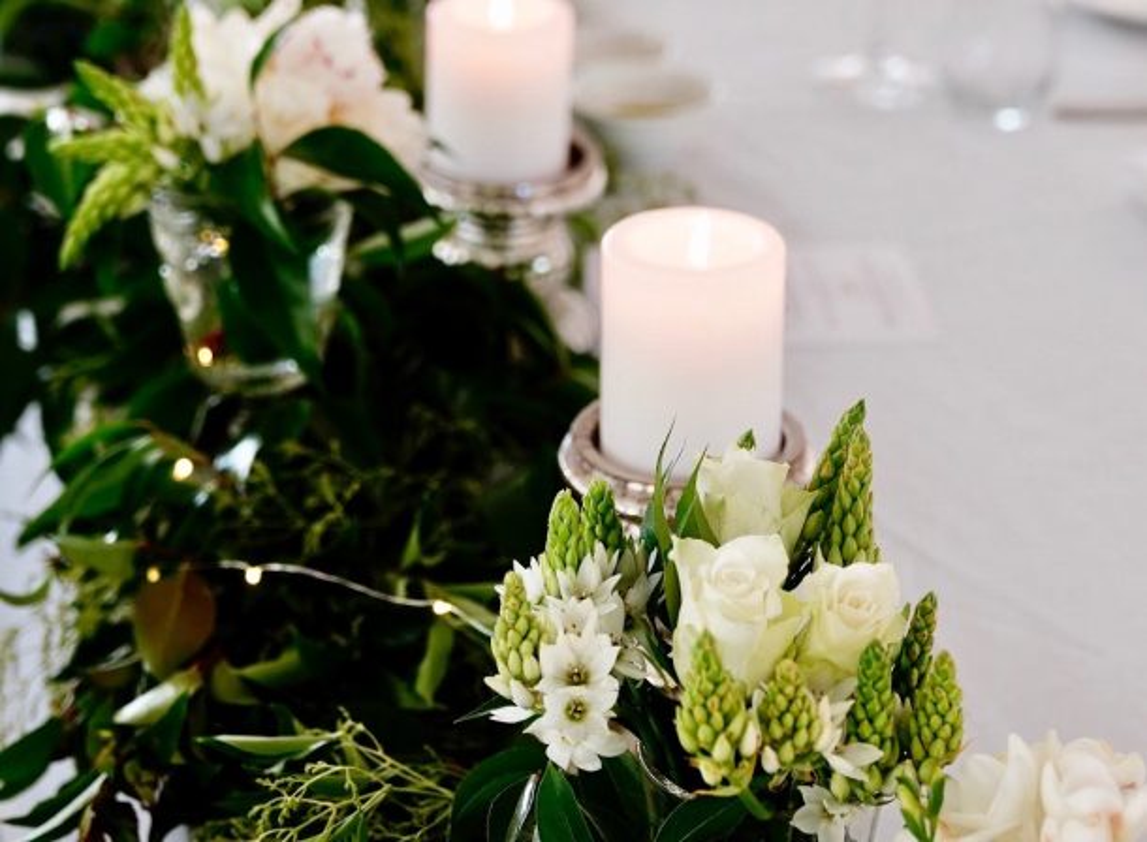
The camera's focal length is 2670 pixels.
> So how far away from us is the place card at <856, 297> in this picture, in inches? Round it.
I'd say 54 inches.
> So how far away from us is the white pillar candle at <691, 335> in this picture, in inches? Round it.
I'd say 38 inches.
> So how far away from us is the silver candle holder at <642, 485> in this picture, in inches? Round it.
I'd say 38 inches.
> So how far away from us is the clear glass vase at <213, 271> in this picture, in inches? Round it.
I'd say 46 inches.
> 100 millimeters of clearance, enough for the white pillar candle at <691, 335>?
Yep
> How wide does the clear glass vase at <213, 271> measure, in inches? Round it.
Roughly 4 inches.
